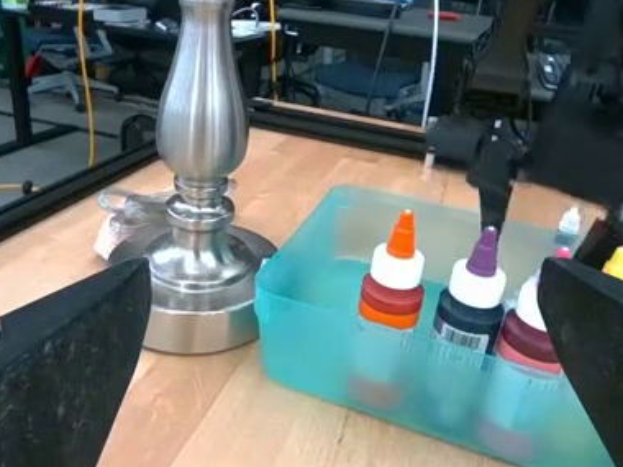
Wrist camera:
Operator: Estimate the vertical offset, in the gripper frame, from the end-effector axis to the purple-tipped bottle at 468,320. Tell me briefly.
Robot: It's 10.4 centimetres down.
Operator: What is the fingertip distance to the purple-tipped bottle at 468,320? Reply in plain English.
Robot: Straight-line range from the fingertips to the purple-tipped bottle at 468,320: 19.6 centimetres.
